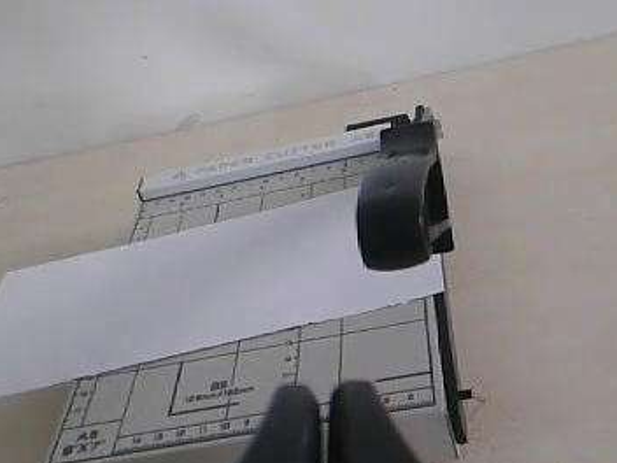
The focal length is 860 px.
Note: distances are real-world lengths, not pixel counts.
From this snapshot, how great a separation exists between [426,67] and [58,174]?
30.0cm

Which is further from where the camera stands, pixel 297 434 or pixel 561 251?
pixel 561 251

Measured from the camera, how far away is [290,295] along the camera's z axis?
425 millimetres

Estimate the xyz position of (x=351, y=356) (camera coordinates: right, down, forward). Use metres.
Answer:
(0.019, 0.055, 0.380)

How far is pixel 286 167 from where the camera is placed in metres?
0.52

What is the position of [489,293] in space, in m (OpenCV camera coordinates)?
(0.093, 0.032, 0.442)

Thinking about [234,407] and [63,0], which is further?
[63,0]

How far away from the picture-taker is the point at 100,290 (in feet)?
1.56

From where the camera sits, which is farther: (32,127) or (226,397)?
(32,127)

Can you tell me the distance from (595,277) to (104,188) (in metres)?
0.37

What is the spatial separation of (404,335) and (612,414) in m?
0.09

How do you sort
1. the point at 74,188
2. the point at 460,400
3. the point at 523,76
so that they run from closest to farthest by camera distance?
the point at 460,400, the point at 523,76, the point at 74,188

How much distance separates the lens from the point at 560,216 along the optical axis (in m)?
0.47

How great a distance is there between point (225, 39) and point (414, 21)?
0.14 meters

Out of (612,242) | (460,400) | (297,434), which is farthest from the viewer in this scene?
(612,242)

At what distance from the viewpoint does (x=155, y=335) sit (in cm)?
42.9

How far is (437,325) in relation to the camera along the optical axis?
378mm

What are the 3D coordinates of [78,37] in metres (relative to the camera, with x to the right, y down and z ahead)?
(-0.172, -0.145, 0.650)

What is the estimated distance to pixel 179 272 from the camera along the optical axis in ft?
1.54

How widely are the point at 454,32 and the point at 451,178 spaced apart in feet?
0.48

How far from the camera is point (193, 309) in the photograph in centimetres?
43.8

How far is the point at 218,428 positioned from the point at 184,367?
46mm

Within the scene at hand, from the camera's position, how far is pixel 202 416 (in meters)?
0.38
